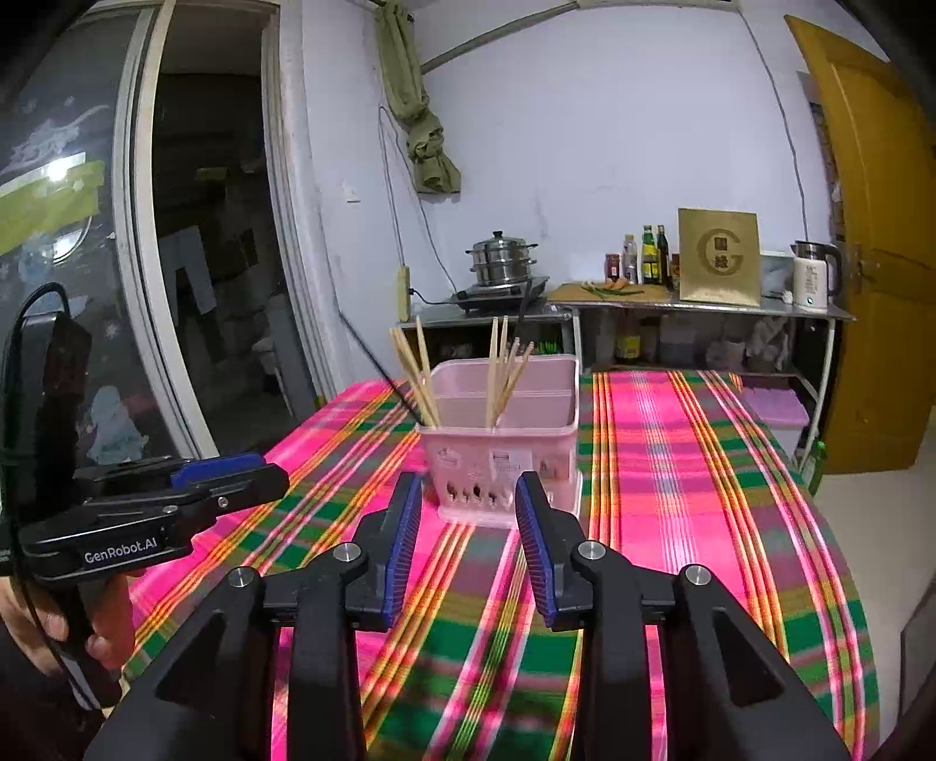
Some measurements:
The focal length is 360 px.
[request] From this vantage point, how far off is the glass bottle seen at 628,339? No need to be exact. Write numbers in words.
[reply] One thousand four hundred fourteen millimetres.
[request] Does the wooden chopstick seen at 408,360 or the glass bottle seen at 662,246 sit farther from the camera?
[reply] The glass bottle.
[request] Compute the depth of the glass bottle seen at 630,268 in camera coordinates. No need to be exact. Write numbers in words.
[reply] One thousand three hundred eighty millimetres.
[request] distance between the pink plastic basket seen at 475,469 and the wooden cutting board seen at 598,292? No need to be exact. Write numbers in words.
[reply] One thousand sixty millimetres.
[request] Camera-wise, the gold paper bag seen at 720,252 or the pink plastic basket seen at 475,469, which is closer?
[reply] The pink plastic basket.
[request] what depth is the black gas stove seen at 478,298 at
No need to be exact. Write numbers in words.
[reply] One thousand three hundred thirty-four millimetres.
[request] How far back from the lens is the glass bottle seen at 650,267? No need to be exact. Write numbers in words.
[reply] One thousand three hundred twenty-four millimetres.
